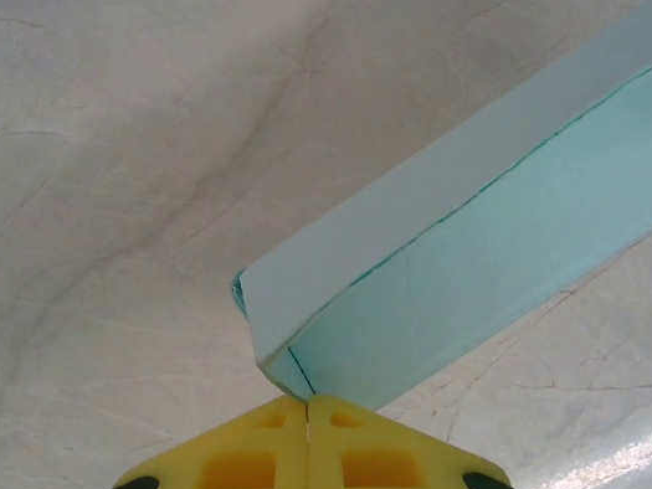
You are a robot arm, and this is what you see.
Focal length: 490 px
In the real scene, the point at <504, 386> and the point at <543, 331> are separated by 28 mm, point to point.
The straight-line distance between the point at <261, 51> and the point at <181, 296> is 117 mm.
From the lens, the point at <333, 166> is about 216 mm away.
In this image, the depth of the point at <181, 296> is roughly 213 mm.
In camera coordinates, the point at <504, 386> has a depth of 206 mm.
